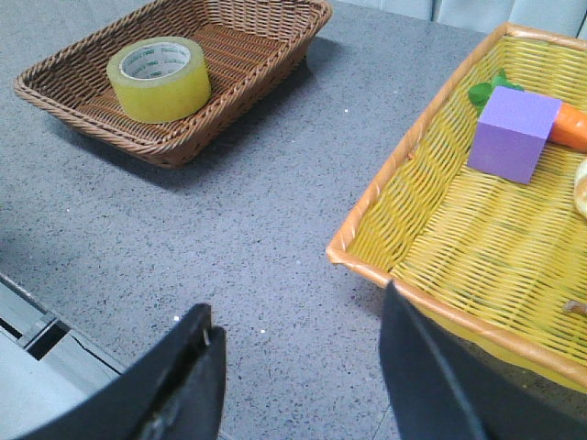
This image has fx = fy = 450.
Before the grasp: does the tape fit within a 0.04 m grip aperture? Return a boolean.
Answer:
False
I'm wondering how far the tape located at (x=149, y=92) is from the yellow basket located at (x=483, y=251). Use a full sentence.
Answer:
The Euclidean distance from the yellow basket located at (x=483, y=251) to the tape located at (x=149, y=92) measures 0.372 m.
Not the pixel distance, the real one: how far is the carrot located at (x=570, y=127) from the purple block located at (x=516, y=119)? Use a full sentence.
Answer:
The direct distance between the carrot located at (x=570, y=127) and the purple block located at (x=516, y=119) works out to 0.077 m.
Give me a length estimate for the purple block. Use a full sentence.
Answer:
The span of the purple block along its longest direction is 0.081 m.
